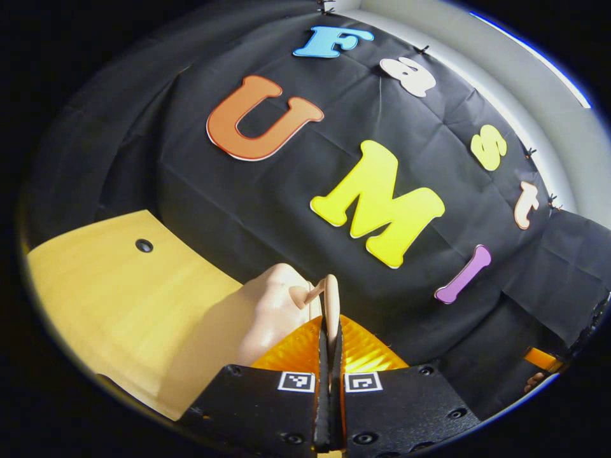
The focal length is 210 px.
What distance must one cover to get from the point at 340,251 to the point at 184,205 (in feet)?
1.575

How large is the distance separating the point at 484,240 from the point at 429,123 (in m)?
0.519

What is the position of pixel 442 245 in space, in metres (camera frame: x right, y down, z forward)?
(0.429, 0.061, 0.531)

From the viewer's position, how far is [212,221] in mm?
527

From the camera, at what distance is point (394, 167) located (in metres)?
0.490

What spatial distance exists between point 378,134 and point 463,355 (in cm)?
109.0

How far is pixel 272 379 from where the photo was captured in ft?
0.192

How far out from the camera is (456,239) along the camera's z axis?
0.527 m

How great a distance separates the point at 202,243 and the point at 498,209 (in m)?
1.048

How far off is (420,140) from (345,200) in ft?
1.039

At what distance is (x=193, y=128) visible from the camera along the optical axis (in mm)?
461

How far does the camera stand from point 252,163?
493 mm

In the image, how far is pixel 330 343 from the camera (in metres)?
0.099

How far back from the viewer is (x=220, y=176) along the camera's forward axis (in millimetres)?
499

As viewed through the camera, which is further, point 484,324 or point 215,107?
point 484,324

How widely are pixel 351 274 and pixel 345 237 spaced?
0.126m

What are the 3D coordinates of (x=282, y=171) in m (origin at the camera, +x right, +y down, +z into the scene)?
(-0.061, -0.167, 0.497)

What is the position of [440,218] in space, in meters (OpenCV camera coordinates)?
(0.410, -0.038, 0.515)

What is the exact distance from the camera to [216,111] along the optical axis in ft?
1.493

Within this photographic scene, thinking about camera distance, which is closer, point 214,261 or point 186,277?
point 186,277

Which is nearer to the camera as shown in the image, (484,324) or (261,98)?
(261,98)
